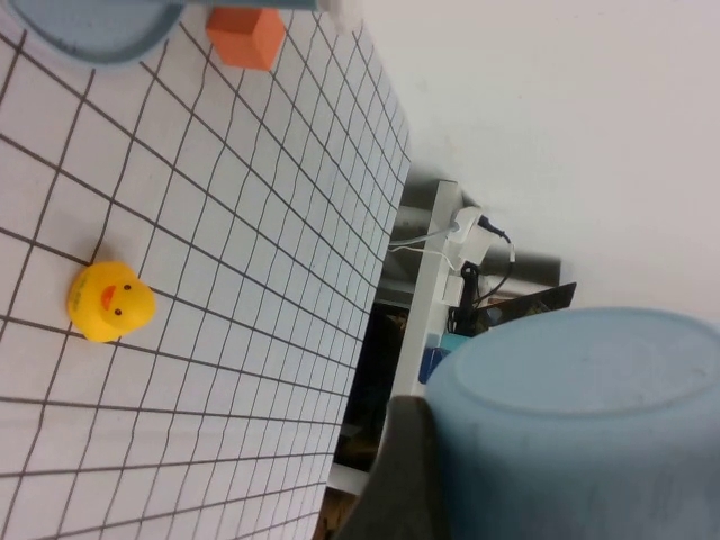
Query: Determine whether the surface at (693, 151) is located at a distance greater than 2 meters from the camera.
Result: no
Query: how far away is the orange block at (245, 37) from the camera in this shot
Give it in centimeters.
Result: 48.1 centimeters from the camera.
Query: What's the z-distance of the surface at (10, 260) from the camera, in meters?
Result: Approximately 0.364 meters.
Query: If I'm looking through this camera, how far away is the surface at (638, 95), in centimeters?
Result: 74.4 centimeters, roughly.
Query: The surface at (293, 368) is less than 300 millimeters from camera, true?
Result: no
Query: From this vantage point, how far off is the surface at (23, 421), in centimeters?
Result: The depth is 38.6 centimeters.
